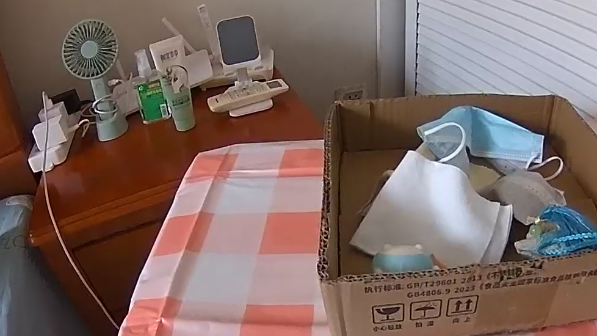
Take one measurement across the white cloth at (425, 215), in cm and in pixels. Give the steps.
Real size ≈ 11.1 cm
Endpoints: (377, 196), (505, 247)
Size in the image = √((505 − 377)² + (247 − 196)²) = 138 px
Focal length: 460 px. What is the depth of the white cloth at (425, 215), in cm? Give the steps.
Distance from the camera = focal length × real size ÷ size in the image = 460 × 11.1 ÷ 138 = 37.0 cm
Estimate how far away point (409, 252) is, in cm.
30.6
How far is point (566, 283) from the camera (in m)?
0.28
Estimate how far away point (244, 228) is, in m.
0.42
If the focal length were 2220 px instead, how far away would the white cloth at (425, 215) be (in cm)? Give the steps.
Distance from the camera = focal length × real size ÷ size in the image = 2220 × 11.1 ÷ 138 = 178.6 cm
